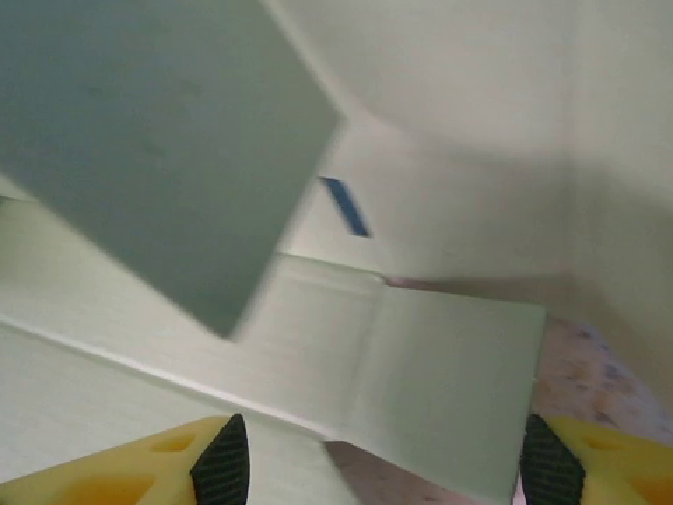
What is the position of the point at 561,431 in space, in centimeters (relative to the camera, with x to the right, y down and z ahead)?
(3.3, 2.7, 7.9)

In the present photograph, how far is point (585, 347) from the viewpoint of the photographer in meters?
0.11

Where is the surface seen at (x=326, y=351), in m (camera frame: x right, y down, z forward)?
(-0.002, 0.024, 0.133)

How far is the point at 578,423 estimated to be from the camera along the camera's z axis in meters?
0.08

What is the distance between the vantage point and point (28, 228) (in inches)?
7.45

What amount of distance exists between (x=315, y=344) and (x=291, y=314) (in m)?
0.01

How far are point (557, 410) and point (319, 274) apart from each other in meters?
0.06

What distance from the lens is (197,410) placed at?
14.7cm

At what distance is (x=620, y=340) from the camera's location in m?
0.10

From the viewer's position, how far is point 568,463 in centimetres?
7.2

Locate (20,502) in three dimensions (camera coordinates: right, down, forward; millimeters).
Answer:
(-37, 29, 67)

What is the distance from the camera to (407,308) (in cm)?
12.5

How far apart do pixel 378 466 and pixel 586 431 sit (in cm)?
6.2

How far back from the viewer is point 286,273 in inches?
5.58

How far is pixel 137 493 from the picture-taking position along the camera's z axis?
7.3cm
